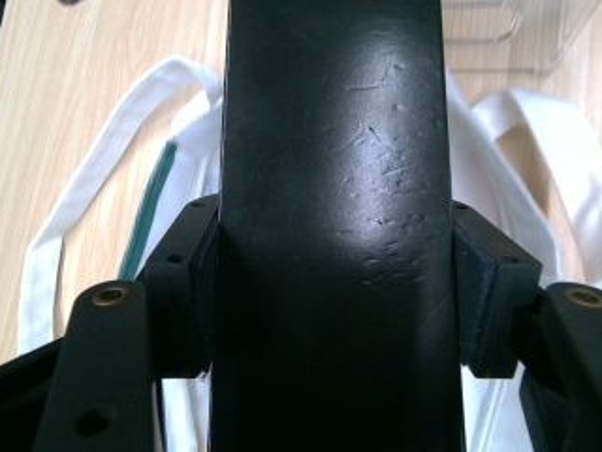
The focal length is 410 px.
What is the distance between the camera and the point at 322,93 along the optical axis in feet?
0.303

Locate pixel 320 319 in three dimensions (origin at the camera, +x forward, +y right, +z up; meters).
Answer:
(0.086, 0.004, -0.020)

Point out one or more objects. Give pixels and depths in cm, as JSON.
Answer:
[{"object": "black box", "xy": [333, 217], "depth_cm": 9.0}]

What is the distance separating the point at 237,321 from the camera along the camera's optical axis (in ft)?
0.285

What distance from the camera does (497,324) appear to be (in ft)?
0.256

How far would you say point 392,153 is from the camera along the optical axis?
9.1 cm

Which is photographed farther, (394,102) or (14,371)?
(394,102)

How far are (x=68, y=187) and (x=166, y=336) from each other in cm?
28.0

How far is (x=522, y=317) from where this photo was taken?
0.249 feet

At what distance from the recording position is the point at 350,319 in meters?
0.086

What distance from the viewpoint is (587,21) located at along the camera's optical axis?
238 millimetres

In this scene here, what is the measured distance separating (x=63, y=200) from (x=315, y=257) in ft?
0.954

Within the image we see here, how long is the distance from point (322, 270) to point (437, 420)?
38 millimetres

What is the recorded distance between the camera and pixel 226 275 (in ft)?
0.292

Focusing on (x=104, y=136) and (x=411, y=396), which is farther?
(x=104, y=136)

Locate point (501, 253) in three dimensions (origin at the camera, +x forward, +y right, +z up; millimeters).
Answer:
(79, 39, -5)

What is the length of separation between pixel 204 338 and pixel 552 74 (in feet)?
0.841
